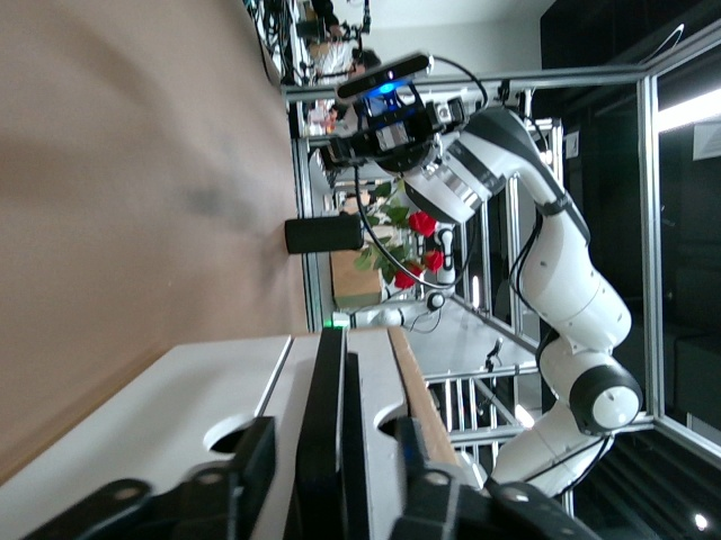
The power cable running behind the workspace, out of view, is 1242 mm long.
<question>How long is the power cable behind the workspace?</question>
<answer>The power cable behind the workspace is 1242 mm long.</answer>
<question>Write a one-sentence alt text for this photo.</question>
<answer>A sideways view from a robot's gripper shows a white robot arm in a metal-framed workspace, with flowers and people in the background.</answer>
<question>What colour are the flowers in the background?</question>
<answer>Red</answer>
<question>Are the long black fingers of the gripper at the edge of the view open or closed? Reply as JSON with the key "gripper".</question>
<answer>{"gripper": "closed"}</answer>
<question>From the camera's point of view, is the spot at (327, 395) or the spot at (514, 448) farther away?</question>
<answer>spot at (514, 448)</answer>
